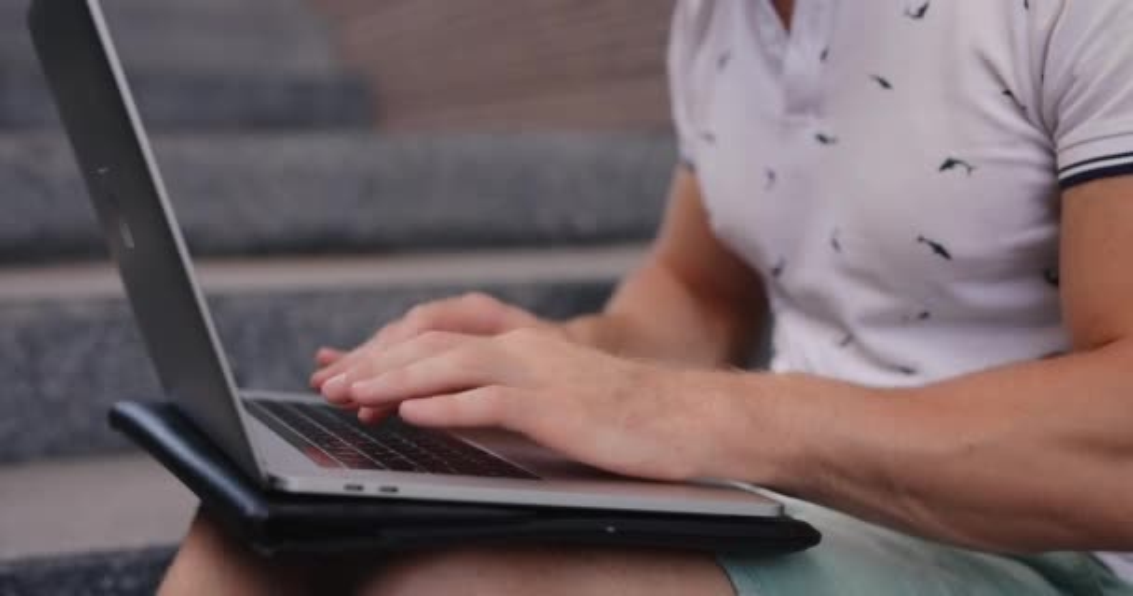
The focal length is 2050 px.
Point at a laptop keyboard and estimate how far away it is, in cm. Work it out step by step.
Pixel: (375, 444)
Edges: (248, 410), (535, 477)
Size in pixels = √((535 - 248)² + (477 - 410)²) = 295 px
Physical size ≈ 12.5 cm
Depth = focal length × physical size / size in pixels = 2050 × 12.5 / 295 = 86.9 cm
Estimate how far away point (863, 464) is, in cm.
83.2
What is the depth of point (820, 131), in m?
1.045
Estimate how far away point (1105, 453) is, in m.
0.829
